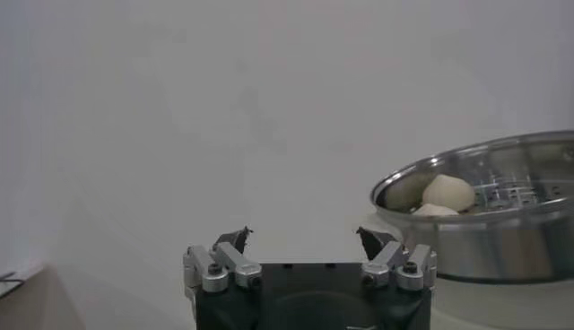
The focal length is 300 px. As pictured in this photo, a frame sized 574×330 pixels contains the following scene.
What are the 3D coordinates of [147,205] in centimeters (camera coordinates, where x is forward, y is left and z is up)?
(63.6, 30.5, -8.6)

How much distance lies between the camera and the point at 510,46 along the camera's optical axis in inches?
26.29

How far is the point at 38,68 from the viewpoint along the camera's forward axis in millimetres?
576

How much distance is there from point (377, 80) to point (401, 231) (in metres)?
0.41

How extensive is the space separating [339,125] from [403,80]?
0.18 meters

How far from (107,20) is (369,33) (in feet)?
1.76

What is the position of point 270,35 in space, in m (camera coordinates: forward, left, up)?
(0.614, 0.037, 0.273)

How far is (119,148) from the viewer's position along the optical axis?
0.61m

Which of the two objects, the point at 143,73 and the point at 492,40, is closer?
the point at 143,73

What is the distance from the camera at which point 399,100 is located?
0.66 metres

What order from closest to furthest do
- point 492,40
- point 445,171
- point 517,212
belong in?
point 517,212 → point 445,171 → point 492,40

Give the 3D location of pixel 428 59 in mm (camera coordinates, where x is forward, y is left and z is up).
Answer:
(654, -313, 238)

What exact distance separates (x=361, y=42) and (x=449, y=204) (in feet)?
1.27

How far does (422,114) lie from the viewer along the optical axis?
2.204 feet

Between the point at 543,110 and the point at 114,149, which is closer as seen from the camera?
the point at 114,149

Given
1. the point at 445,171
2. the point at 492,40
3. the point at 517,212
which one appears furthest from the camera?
the point at 492,40

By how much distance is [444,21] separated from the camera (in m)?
0.65

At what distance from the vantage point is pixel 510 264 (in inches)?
11.02

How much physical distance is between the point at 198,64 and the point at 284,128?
22.3cm

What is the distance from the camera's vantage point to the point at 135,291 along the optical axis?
25.99 inches

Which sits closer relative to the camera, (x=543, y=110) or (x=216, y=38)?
(x=216, y=38)

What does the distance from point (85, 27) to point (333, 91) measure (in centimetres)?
51.4

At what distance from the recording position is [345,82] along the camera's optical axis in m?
0.64
